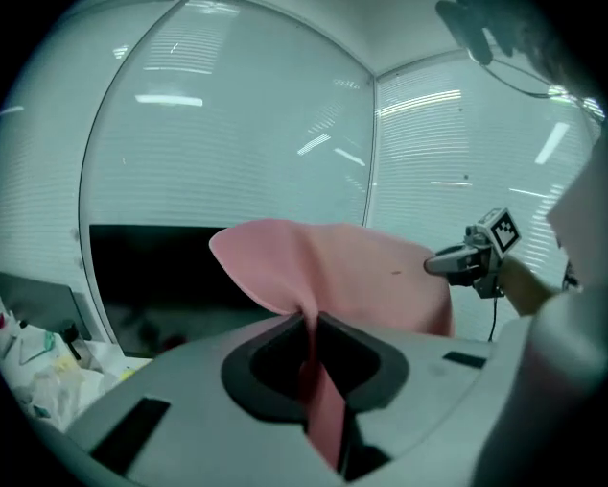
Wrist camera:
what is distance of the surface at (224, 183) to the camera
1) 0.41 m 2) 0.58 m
1)
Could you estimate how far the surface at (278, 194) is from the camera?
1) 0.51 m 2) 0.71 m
1)
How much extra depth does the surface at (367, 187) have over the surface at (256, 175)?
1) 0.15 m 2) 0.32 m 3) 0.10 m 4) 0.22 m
2)
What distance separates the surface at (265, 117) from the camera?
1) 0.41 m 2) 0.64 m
1)
